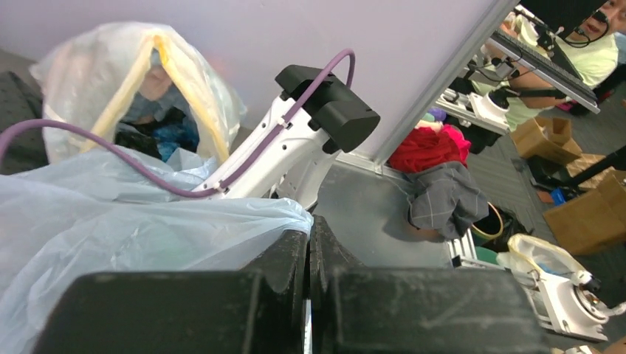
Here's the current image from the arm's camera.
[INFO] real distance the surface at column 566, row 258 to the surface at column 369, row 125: 148 cm.
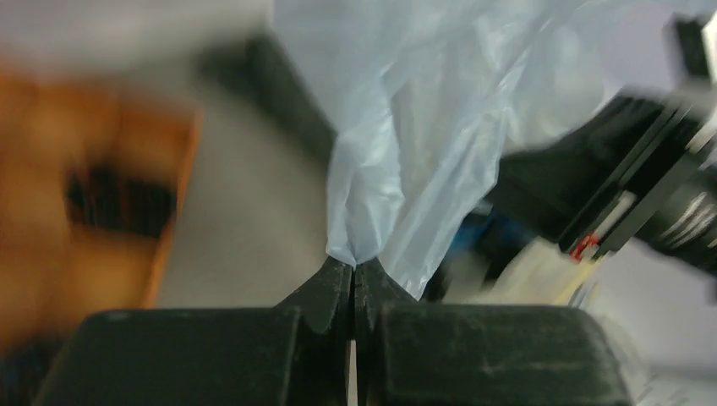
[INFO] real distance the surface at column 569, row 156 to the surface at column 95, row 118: 50 cm.
